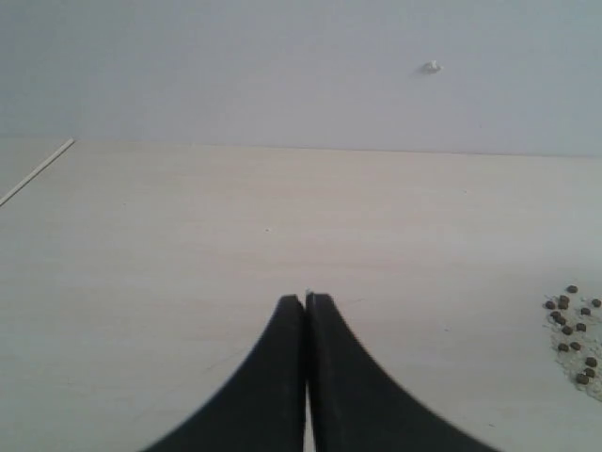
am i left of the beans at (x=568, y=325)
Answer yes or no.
yes
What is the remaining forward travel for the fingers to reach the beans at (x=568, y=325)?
I'd say 23.5 cm.
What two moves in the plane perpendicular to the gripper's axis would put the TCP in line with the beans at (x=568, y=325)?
Move 22.7 cm to the right and 16.3 cm down.
